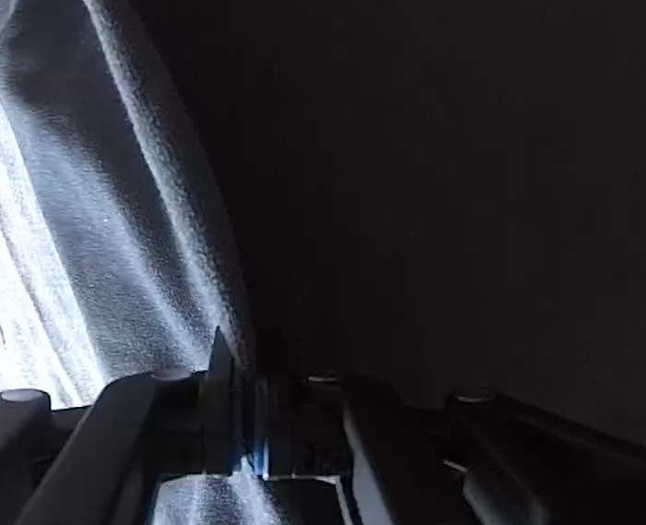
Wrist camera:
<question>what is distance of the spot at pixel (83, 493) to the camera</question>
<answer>3 inches</answer>
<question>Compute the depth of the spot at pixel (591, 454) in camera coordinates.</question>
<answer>3 inches</answer>
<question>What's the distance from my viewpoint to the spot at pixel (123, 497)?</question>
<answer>3 inches</answer>
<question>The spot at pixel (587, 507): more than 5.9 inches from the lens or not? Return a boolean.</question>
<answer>false</answer>
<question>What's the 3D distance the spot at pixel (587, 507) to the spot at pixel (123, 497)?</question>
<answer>2 inches</answer>
